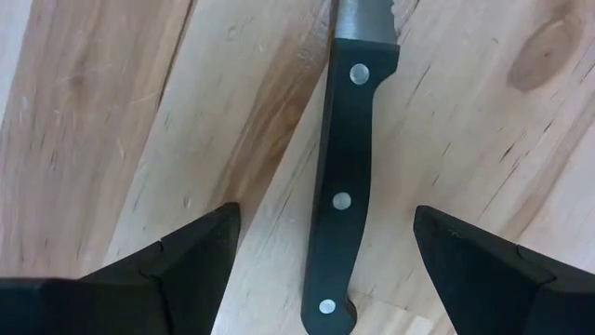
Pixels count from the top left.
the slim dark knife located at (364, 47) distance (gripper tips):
6.0cm
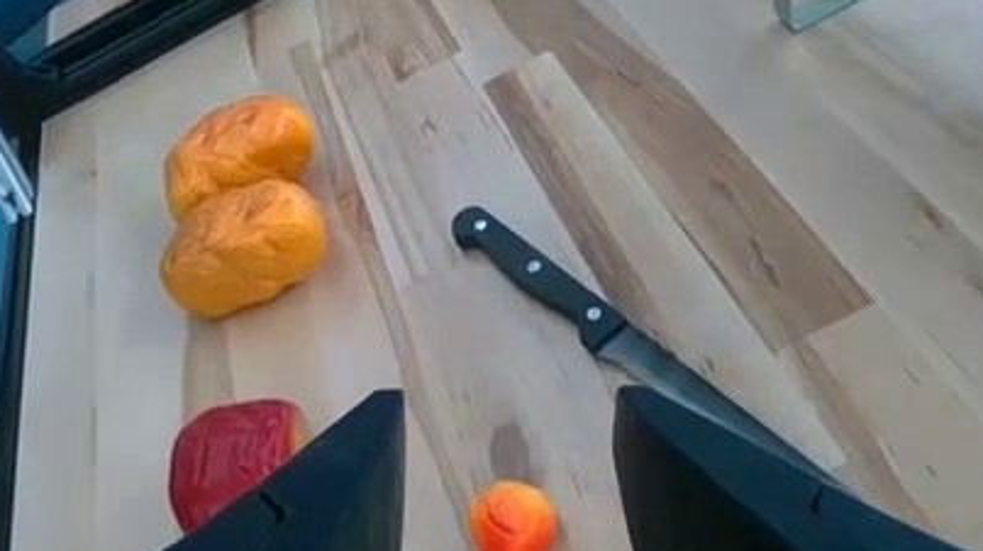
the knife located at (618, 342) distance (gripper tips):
22.4cm
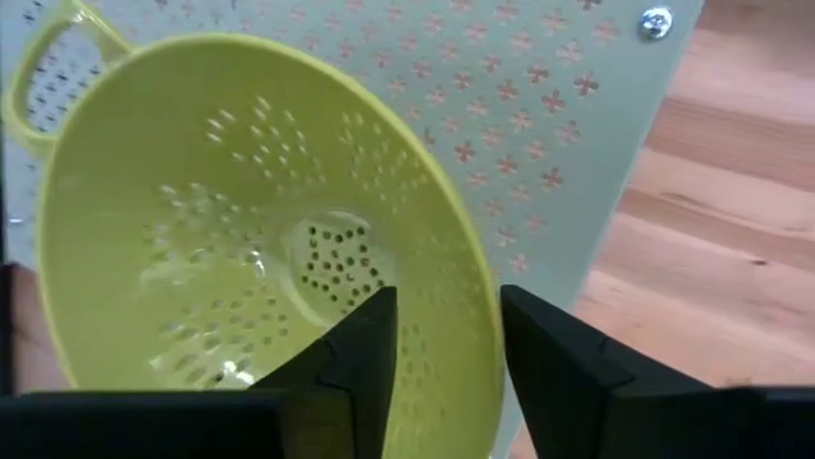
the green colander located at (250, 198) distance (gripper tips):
9.5cm
